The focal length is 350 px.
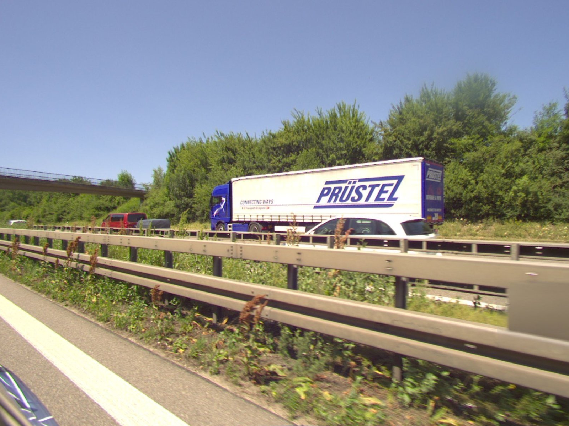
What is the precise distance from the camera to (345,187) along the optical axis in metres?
18.5

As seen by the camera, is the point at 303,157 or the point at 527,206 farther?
the point at 303,157

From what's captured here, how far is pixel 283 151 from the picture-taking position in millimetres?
37061

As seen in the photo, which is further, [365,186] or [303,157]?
[303,157]

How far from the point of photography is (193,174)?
5284 centimetres

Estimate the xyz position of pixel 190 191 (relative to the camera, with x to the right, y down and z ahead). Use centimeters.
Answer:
(-1204, -268, 4605)

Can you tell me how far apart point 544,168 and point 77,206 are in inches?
3089

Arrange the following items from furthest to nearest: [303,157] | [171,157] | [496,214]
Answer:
[171,157] > [303,157] > [496,214]

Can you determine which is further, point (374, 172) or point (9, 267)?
point (374, 172)

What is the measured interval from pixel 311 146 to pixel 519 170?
18.7m

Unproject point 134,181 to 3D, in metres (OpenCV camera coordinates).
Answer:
(-30.40, -6.23, 73.44)

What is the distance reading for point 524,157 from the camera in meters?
23.2

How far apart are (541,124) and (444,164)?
1355 centimetres

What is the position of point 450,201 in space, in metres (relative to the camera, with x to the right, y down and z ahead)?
(7.04, -0.47, 14.84)

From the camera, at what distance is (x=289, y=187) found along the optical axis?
21.1 metres

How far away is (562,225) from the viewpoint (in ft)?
66.4

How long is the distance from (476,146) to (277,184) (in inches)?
603

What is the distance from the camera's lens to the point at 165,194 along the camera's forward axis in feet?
164

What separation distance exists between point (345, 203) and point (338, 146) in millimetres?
15766

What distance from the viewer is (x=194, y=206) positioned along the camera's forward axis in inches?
1777

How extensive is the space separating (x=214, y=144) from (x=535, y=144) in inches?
1302

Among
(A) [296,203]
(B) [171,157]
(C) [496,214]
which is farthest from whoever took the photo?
(B) [171,157]

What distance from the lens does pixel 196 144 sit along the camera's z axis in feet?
162
